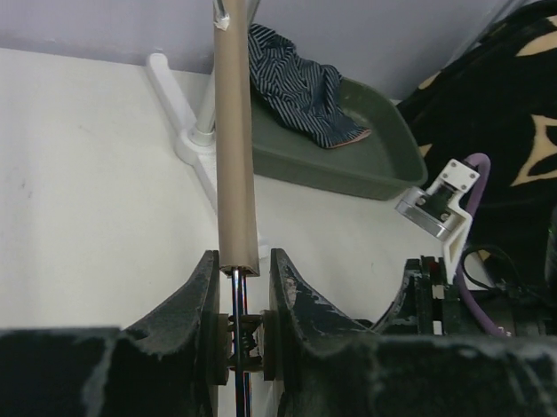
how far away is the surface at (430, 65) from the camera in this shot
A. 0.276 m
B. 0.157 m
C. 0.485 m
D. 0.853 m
D
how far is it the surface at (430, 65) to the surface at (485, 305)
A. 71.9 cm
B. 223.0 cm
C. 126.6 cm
A
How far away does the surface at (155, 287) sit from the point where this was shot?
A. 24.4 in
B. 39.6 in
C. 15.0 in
C
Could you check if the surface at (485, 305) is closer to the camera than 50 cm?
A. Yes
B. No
A
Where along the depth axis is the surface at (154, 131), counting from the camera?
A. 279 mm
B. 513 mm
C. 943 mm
B
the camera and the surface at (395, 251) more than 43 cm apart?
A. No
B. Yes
B
